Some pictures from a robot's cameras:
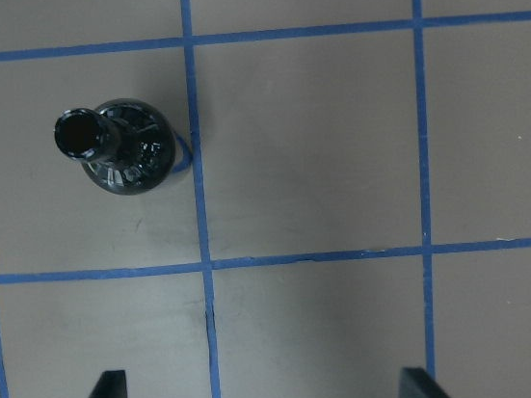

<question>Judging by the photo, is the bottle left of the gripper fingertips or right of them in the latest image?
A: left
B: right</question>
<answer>A</answer>
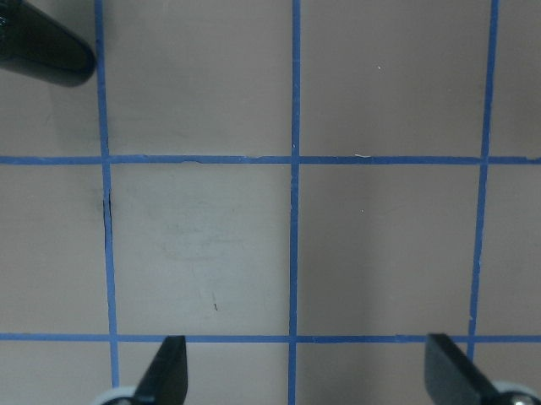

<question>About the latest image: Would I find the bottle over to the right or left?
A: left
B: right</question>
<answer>A</answer>
